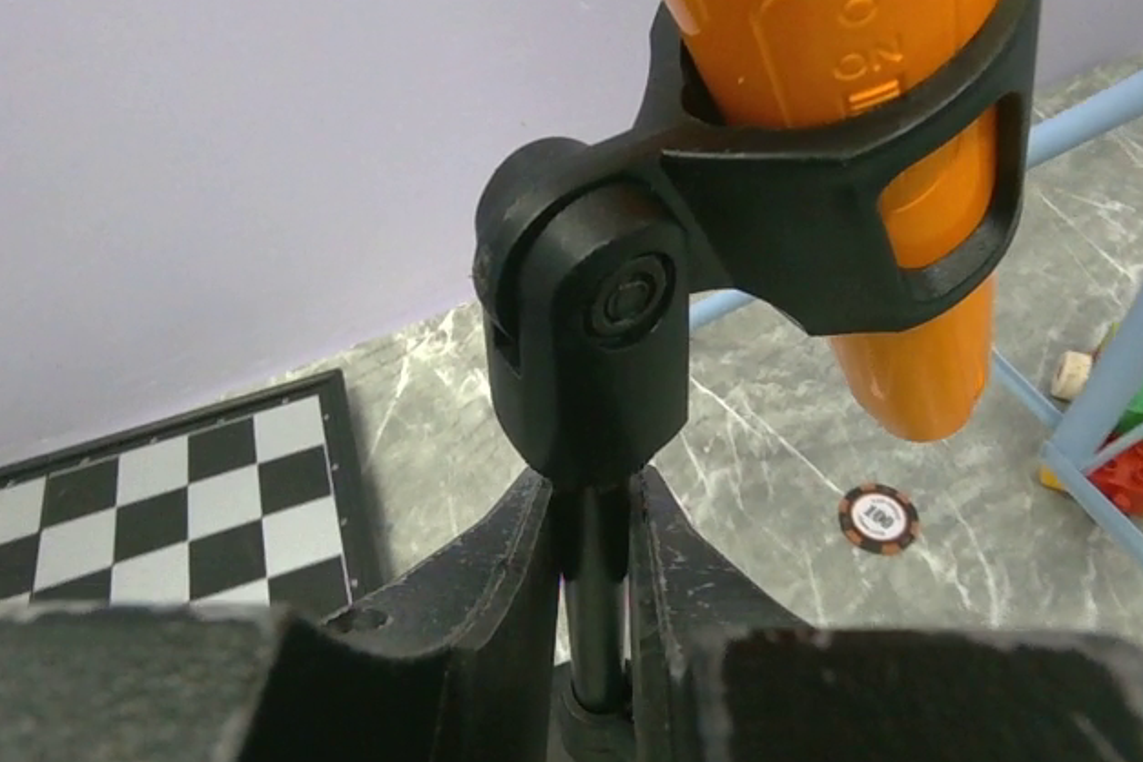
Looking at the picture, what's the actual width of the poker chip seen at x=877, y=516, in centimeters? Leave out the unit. 3.8
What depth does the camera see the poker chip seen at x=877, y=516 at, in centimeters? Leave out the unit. 39.9
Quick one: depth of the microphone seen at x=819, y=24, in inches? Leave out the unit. 3.4
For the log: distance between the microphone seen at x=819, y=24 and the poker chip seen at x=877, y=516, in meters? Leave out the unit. 0.345
